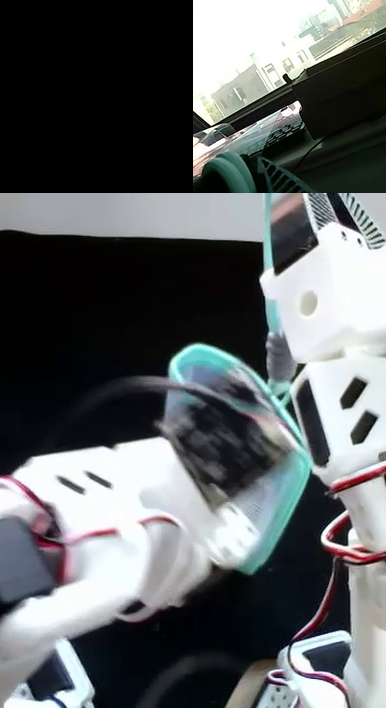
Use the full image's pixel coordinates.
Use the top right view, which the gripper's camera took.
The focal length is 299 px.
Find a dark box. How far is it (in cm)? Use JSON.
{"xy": [357, 84], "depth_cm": 39.7}
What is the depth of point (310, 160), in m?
0.439
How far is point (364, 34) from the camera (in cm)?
74.2
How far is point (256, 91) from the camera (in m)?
0.900
